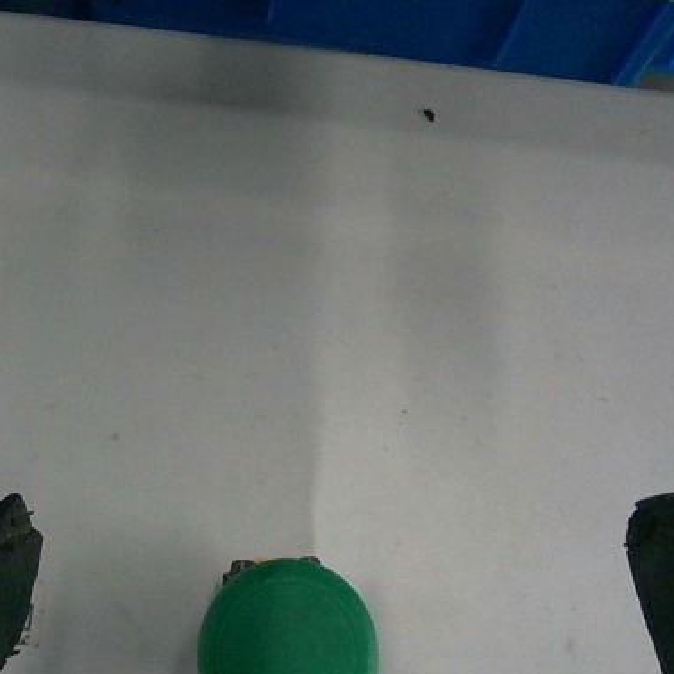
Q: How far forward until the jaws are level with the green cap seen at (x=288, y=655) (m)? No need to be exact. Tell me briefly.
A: About 0.02 m along the axis.
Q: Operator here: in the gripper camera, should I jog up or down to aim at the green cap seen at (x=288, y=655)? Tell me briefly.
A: Move down in the image.
